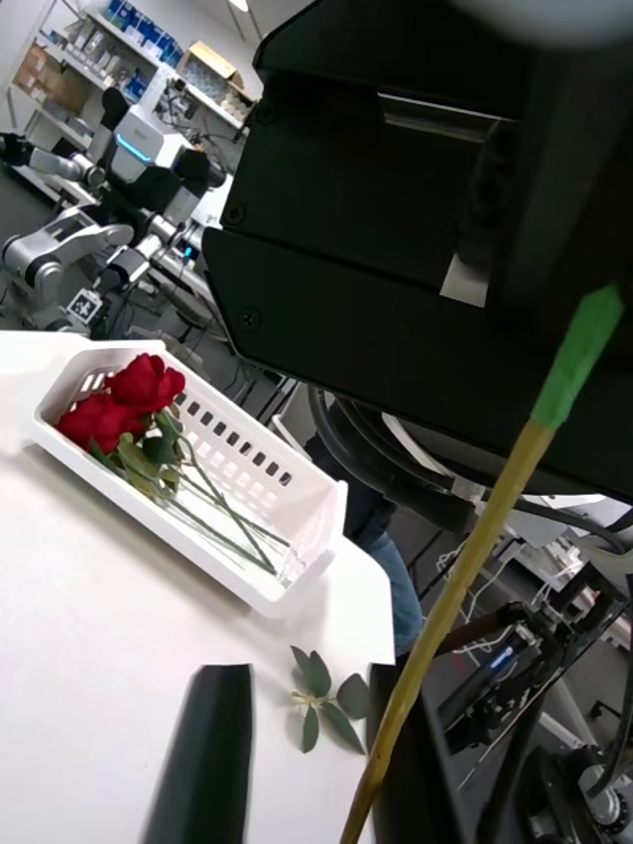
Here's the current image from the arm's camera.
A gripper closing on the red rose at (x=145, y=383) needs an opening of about 0.074 metres.
